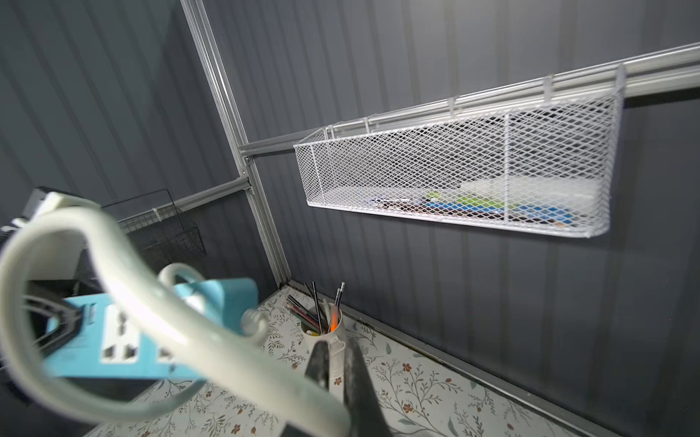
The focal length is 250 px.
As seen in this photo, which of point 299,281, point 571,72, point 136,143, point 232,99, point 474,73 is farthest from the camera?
point 299,281

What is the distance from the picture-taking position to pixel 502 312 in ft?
1.402

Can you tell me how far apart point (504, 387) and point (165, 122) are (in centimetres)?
94.1

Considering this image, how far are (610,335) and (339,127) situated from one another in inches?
19.23

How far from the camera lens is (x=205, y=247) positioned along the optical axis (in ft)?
2.433

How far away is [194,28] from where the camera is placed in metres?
0.656

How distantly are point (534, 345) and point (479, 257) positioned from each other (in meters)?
0.155

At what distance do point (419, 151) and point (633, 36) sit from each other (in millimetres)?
214

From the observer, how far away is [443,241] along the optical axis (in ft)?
1.476

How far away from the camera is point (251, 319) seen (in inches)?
5.68

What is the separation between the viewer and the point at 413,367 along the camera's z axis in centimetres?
51.6

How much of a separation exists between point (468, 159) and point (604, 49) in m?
0.144

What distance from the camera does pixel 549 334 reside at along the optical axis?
1.281 ft

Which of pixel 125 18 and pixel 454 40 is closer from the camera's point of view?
pixel 454 40

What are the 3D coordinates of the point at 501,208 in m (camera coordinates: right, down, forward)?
(0.156, -0.010, 0.262)

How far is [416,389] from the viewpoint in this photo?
478 millimetres

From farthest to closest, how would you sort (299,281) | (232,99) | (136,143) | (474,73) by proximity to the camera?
(299,281), (232,99), (136,143), (474,73)

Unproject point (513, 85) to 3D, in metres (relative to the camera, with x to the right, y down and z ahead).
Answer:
(0.184, -0.141, 0.286)

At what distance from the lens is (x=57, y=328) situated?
15.9cm

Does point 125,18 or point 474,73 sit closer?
point 474,73

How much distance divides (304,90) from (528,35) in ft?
1.287

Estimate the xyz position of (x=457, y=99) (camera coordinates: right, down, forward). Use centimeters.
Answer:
(13.9, -14.4, 32.5)

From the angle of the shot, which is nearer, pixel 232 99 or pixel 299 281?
pixel 232 99
